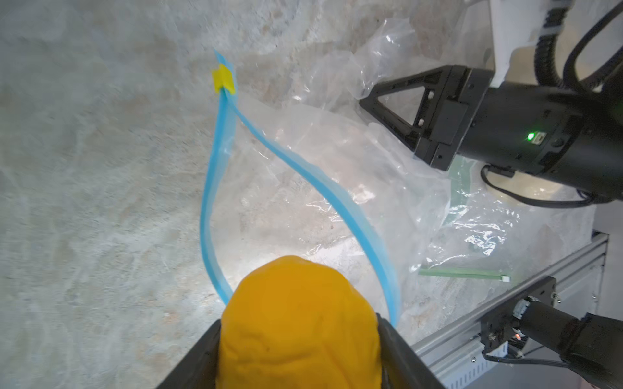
[INFO] bag pixel: (321,175)
[INFO] pixel (119,287) camera range: 19 cm
[INFO] farther target (pixel (492,277), pixel (555,123)): pixel (492,277)
